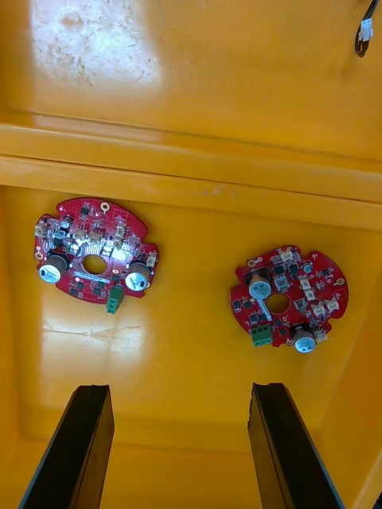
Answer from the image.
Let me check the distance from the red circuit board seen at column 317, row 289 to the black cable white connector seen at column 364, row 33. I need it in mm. 169
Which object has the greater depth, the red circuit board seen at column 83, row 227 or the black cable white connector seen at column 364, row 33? red circuit board
